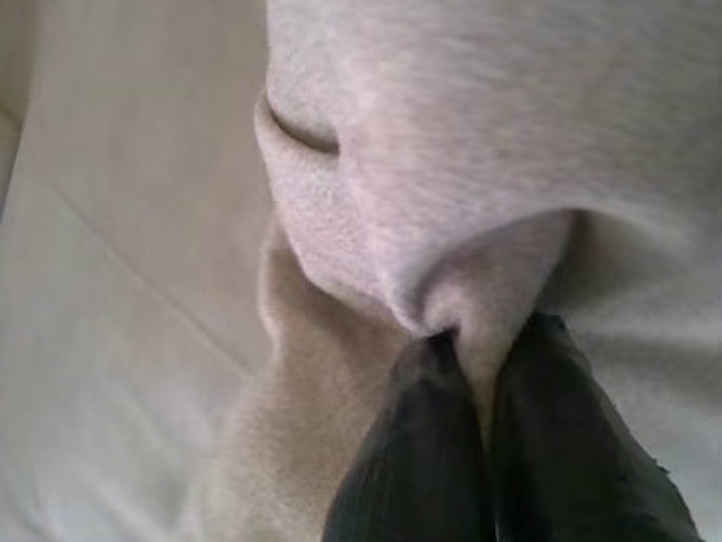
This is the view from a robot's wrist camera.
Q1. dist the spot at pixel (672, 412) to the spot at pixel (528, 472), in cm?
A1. 5.4 cm

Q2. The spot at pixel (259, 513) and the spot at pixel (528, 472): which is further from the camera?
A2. The spot at pixel (259, 513)

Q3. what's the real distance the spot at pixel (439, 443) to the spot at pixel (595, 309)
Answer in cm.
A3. 3.4 cm

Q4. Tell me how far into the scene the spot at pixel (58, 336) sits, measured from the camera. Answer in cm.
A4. 54.1 cm

